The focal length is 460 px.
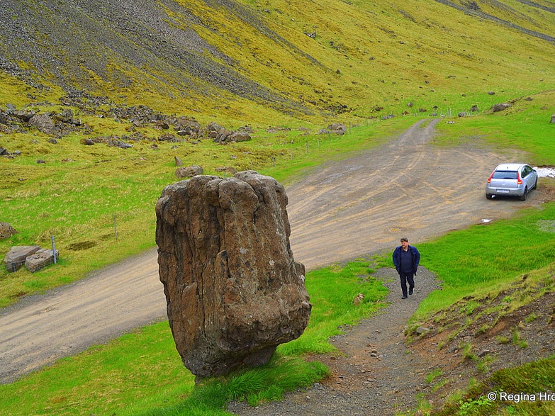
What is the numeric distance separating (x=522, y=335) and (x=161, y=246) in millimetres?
9050

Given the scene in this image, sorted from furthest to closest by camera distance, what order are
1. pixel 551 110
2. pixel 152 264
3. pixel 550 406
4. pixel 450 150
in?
pixel 551 110 → pixel 450 150 → pixel 152 264 → pixel 550 406

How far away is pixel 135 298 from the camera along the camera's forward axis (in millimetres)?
22625

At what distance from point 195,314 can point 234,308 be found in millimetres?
1811

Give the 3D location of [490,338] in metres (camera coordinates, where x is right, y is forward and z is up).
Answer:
(4.88, 10.67, -2.98)

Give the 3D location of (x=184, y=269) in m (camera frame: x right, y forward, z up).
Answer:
(-2.46, 12.24, -1.63)

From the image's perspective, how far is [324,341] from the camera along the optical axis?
13.4m

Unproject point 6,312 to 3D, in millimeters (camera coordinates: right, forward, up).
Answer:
(-13328, 22584, -5115)

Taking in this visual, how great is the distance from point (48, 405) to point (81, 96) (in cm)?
7244

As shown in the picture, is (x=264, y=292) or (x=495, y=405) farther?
(x=264, y=292)

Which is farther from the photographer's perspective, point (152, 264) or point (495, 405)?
point (152, 264)

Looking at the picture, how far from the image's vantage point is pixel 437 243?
78.5 ft

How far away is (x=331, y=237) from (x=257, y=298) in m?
17.5

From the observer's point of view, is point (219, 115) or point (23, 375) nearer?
point (23, 375)

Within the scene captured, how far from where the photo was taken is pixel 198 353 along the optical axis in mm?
11684

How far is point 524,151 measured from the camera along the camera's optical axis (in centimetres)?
4414

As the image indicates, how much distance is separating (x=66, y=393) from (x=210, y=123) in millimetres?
59581

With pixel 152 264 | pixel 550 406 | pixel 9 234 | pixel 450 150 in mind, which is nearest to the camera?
pixel 550 406

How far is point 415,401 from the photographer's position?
9155 millimetres

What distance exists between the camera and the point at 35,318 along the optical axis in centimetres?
2156

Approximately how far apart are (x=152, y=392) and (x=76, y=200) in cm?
2957

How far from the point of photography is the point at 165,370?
15.4 metres

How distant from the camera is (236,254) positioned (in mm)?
10839
